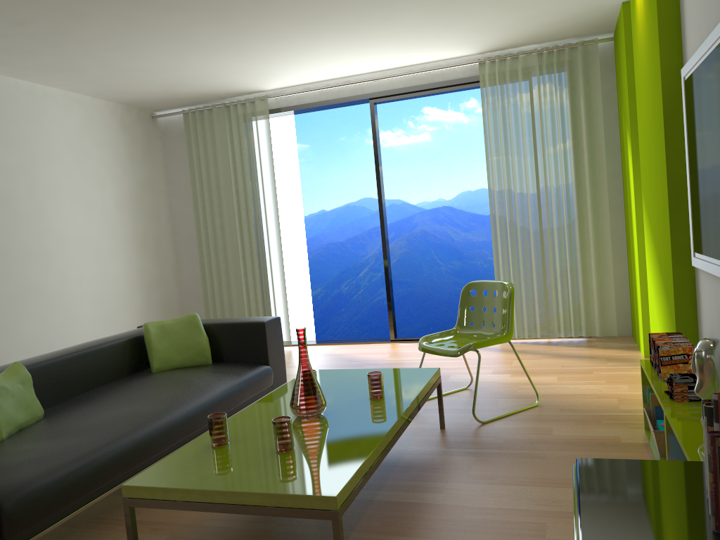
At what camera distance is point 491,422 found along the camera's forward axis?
140 inches

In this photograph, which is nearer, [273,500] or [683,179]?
[273,500]

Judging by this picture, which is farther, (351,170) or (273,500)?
(351,170)

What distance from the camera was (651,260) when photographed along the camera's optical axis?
3.92 metres

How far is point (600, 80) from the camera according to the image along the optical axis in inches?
209

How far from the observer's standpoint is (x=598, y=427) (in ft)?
10.9

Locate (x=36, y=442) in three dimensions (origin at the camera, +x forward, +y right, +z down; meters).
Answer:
(2.70, -1.40, 0.75)

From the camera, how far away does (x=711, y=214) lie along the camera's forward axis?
8.29ft

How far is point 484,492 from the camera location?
2654 mm

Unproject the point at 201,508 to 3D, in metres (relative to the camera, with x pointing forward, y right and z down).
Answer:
(2.09, -0.53, 0.80)

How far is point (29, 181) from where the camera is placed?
5136 millimetres

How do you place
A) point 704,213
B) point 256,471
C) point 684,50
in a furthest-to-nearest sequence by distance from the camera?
point 684,50 > point 704,213 > point 256,471

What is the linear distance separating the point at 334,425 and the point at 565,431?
1.38 m

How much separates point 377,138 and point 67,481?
452 cm

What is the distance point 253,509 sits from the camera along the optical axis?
6.63 ft

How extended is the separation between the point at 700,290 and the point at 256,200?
14.6 ft

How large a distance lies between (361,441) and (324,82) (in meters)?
4.53

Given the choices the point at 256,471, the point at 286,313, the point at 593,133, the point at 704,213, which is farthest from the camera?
the point at 286,313

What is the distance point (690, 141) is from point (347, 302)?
9868 millimetres

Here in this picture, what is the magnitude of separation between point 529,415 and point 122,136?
4.82m

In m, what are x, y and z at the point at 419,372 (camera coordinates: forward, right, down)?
(3.45, 0.33, 0.57)

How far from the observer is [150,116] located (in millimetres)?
6718

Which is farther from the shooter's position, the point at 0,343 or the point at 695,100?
the point at 0,343
